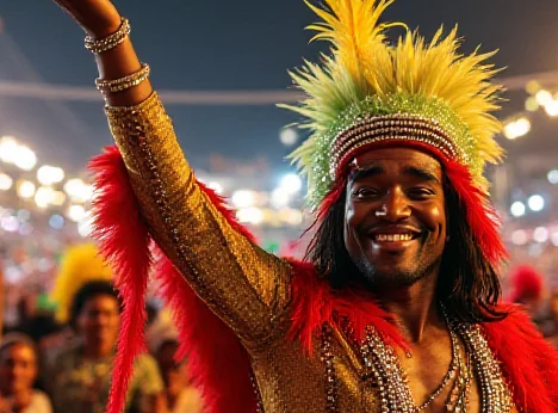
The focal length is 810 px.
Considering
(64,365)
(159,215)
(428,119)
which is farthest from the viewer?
(64,365)

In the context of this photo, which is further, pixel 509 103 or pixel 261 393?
pixel 509 103

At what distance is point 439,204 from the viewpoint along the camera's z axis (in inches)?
79.8

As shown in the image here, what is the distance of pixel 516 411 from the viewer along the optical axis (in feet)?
6.70

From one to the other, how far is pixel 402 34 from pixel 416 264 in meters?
0.69

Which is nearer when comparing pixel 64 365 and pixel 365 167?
pixel 365 167

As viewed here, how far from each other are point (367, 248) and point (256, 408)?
518 millimetres

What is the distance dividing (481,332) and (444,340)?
5.3 inches

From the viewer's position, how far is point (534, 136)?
40.0m

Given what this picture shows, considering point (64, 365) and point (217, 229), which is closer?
point (217, 229)

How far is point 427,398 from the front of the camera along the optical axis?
77.5 inches

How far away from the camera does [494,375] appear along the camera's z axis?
2.06m

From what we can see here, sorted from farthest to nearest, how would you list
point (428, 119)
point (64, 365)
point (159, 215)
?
point (64, 365), point (428, 119), point (159, 215)

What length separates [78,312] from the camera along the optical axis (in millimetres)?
4494

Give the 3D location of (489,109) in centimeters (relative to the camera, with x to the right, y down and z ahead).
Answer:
(60, -28, 227)

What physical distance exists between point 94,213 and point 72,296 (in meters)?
3.00

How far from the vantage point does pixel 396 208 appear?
6.38 ft

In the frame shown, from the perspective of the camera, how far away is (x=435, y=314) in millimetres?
2208

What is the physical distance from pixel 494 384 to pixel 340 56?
38.0 inches

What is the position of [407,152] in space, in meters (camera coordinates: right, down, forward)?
(0.33, -0.14, 2.03)

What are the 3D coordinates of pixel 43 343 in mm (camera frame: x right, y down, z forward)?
(-1720, 1002, 6124)

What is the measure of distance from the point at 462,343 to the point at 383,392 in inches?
13.1

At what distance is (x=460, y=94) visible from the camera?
87.6 inches
